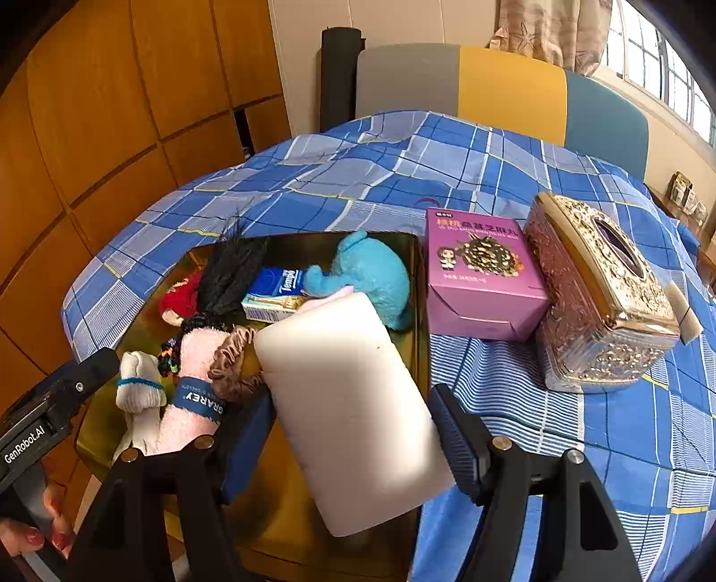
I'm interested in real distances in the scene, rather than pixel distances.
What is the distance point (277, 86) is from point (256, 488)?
155.4 centimetres

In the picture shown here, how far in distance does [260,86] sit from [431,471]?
1461 mm

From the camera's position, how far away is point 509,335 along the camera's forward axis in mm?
211

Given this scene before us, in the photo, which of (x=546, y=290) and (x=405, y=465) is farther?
(x=546, y=290)

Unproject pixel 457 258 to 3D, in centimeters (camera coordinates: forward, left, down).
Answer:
(20.6, -8.5, -4.3)

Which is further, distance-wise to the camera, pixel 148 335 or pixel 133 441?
pixel 148 335

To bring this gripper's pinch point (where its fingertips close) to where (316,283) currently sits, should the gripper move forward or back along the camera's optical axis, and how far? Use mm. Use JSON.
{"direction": "forward", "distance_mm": 67}

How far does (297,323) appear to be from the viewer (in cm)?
12.2

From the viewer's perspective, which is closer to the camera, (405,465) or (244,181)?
(405,465)

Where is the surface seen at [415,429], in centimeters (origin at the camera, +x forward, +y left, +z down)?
(10.0, -2.5, 4.6)

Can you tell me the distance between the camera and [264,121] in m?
1.01

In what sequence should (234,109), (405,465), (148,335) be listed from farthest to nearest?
(234,109)
(148,335)
(405,465)

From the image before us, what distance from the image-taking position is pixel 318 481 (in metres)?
0.10

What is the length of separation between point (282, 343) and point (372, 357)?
40 millimetres

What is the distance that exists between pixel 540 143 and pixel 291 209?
77.3 centimetres

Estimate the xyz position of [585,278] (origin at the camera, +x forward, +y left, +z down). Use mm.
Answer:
(138, -162, -24)

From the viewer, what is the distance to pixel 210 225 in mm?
435

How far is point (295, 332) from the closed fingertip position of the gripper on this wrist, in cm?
3.9

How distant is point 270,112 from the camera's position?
1028 mm

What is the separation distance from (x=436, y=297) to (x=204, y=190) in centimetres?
65.6

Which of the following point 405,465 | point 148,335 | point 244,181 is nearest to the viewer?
point 405,465

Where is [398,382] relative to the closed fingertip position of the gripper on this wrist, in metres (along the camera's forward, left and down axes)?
(-0.021, -0.018, -0.008)

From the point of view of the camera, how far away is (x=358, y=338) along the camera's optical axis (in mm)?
117

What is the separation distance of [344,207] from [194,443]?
38.4 centimetres

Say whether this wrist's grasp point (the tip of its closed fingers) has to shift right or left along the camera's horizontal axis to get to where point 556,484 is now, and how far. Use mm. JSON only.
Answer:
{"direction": "right", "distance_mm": 61}

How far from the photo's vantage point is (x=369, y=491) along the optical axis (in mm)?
91

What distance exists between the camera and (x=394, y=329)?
23.3 cm
